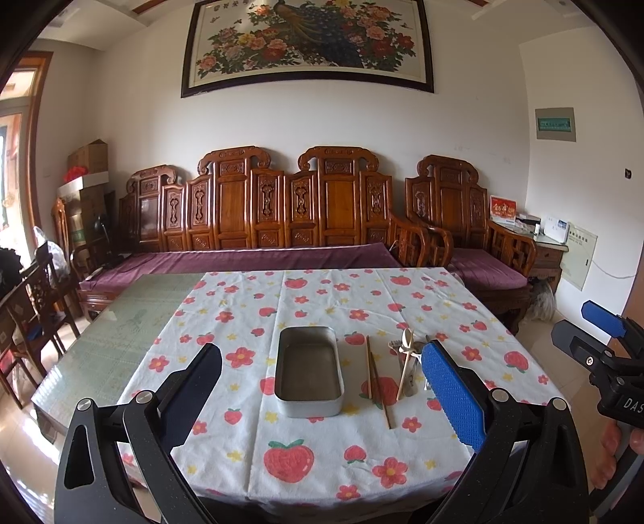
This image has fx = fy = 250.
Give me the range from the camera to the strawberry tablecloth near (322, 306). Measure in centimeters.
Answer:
approx. 72.6 cm
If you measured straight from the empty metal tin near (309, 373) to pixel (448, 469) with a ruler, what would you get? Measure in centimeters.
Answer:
approx. 33.8 cm
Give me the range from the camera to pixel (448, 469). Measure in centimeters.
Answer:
approx. 26.5 cm
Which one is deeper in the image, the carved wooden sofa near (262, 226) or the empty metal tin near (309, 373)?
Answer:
the carved wooden sofa
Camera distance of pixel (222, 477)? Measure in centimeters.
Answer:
approx. 26.4 cm
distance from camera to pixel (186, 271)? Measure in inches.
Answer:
approx. 47.8 in
